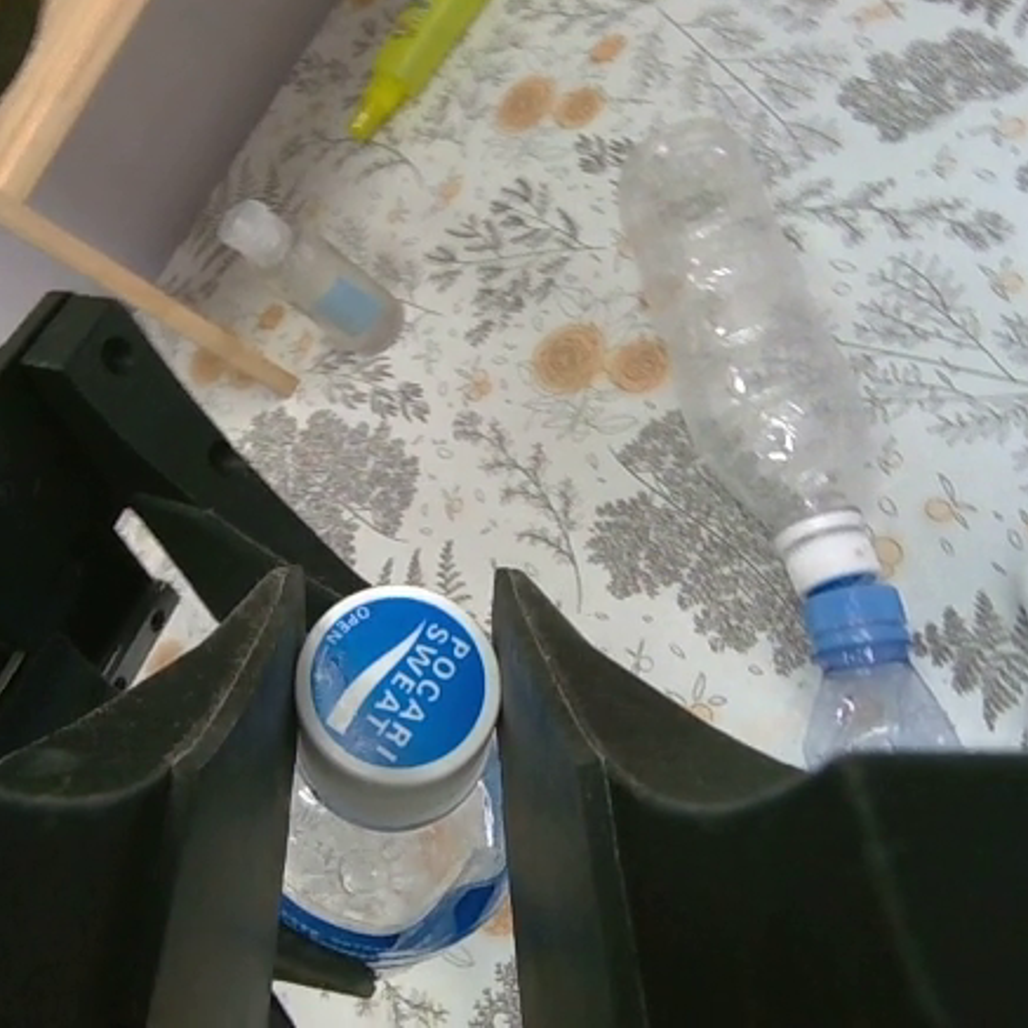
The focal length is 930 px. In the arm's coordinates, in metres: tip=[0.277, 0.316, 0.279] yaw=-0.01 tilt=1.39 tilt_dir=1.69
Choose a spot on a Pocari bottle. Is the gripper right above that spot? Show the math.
Pocari bottle: at (396, 869)
Going straight down, the gripper lands at: (810, 791)
Error right in the picture ≈ -0.017 m
Error up in the picture ≈ -0.039 m
Picture right, in the arm's axes = (cos(yaw), sin(yaw)) = (cos(-0.01), sin(-0.01)) = (1.000, -0.010)
Picture up, in the arm's axes = (-sin(yaw), cos(yaw)) = (0.010, 1.000)
Move = error right × picture right + error up × picture up = -0.017 × (1.000, -0.010) + (-0.039) × (0.010, 1.000) = (-0.017, -0.039) m
Goal = tip + move = (0.277, 0.316) + (-0.017, -0.039) = (0.260, 0.277) m
Length of the move = √((-0.017)² + (-0.039)²) = 0.043 m
Lined up (within 0.02 m)? 0.043 ≥ 0.02, so no
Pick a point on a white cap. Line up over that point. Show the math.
White cap: at (829, 546)
Going straight down, the gripper lands at: (810, 791)
Error right in the picture ≈ 0.031 m
Error up in the picture ≈ 0.074 m
Picture right, in the arm's axes = (cos(yaw), sin(yaw)) = (cos(-0.01), sin(-0.01)) = (1.000, -0.010)
Picture up, in the arm's axes = (-sin(yaw), cos(yaw)) = (0.010, 1.000)
Move = error right × picture right + error up × picture up = 0.031 × (1.000, -0.010) + 0.074 × (0.010, 1.000) = (0.032, 0.074) m
Goal = tip + move = (0.277, 0.316) + (0.032, 0.074) = (0.309, 0.390) m
Length of the move = √(0.032² + 0.074²) = 0.081 m
Lined up before the move (within 0.02 m)? 0.081 ≥ 0.02, so no
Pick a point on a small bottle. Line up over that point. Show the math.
Small bottle: at (318, 281)
Going straight down, the gripper lands at: (810, 791)
Error right in the picture ≈ -0.184 m
Error up in the picture ≈ 0.266 m
Picture right, in the arm's axes = (cos(yaw), sin(yaw)) = (cos(-0.01), sin(-0.01)) = (1.000, -0.010)
Picture up, in the arm's axes = (-sin(yaw), cos(yaw)) = (0.010, 1.000)
Move = error right × picture right + error up × picture up = -0.184 × (1.000, -0.010) + 0.266 × (0.010, 1.000) = (-0.181, 0.268) m
Goal = tip + move = (0.277, 0.316) + (-0.181, 0.268) = (0.096, 0.584) m
Length of the move = √((-0.181)² + 0.268²) = 0.323 m
Lined up before the move (within 0.02 m)? 0.323 ≥ 0.02, so no
